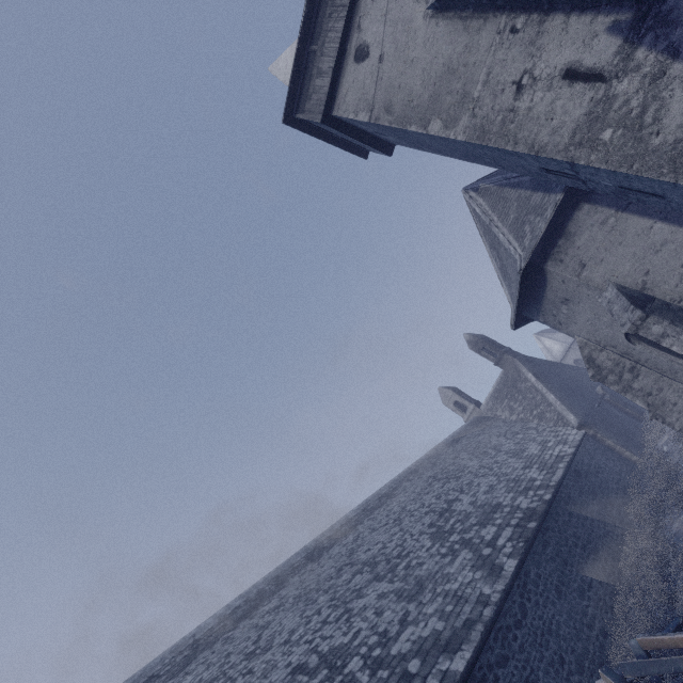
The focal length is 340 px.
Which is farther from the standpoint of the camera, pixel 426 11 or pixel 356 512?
pixel 356 512

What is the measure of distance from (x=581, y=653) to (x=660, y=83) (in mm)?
12374

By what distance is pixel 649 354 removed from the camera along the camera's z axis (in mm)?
10703

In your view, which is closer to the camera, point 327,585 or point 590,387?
point 327,585

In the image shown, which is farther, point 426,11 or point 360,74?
point 360,74

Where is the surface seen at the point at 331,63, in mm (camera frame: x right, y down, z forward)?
(-302, -8274, 10164)

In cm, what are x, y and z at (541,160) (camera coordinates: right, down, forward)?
(433, -391, 739)

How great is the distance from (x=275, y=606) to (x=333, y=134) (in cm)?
1723

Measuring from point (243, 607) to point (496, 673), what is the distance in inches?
351

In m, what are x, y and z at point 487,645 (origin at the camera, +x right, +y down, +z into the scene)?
(3.43, 7.15, 8.04)

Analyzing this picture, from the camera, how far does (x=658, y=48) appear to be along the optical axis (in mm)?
5660

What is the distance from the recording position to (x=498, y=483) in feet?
50.6

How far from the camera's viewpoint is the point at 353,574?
40.6 ft

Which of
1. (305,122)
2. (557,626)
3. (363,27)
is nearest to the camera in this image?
(557,626)

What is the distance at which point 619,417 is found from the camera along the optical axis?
848 inches

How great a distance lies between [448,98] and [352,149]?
21.2 ft

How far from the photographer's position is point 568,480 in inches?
571

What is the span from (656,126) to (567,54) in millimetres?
2204

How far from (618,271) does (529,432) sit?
557 inches

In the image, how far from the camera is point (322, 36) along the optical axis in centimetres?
1026

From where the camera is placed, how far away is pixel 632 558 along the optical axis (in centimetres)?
1080

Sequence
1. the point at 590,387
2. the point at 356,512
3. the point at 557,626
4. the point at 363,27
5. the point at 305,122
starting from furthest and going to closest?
the point at 590,387 → the point at 356,512 → the point at 305,122 → the point at 363,27 → the point at 557,626

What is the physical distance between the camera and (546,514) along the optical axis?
12.1m
